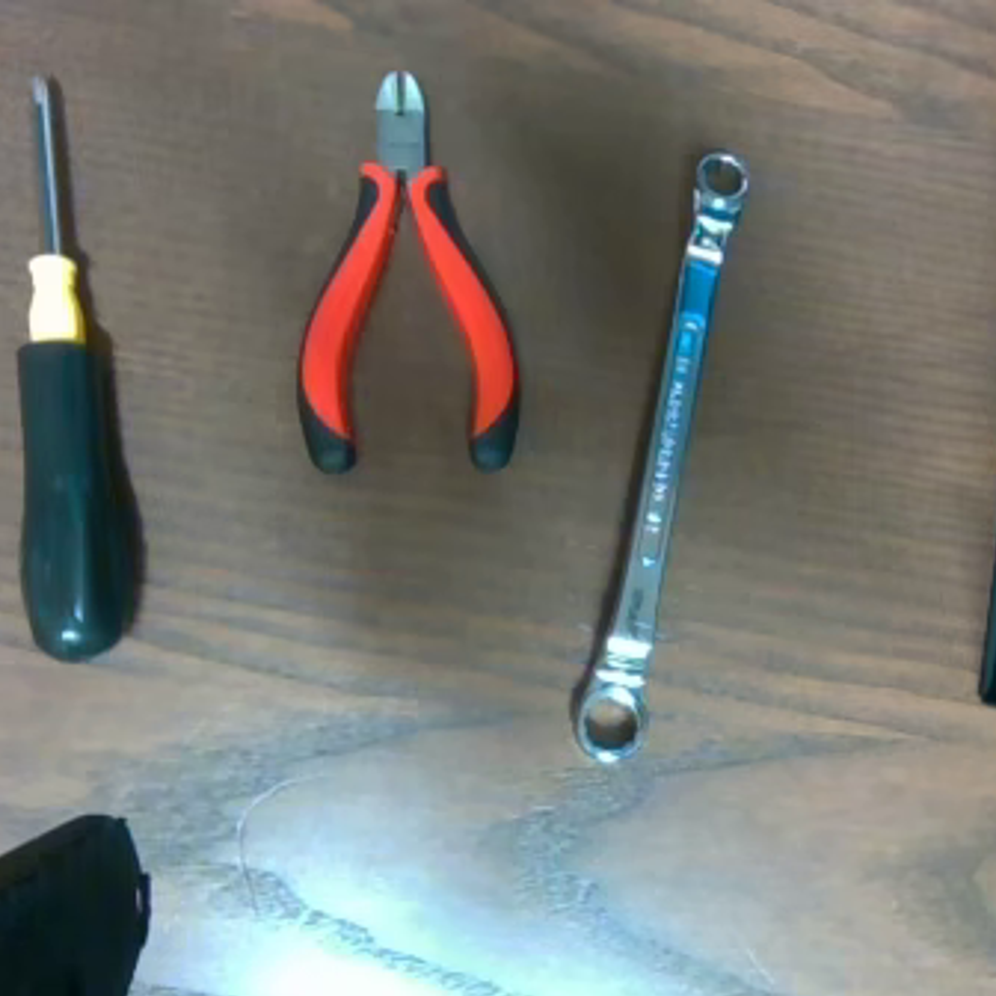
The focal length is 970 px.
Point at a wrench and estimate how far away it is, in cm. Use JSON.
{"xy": [612, 706], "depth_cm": 25.1}
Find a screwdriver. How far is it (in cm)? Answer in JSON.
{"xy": [78, 508], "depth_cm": 22.3}
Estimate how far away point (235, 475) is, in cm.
24.7
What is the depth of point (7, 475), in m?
0.24
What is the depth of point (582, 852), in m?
0.25
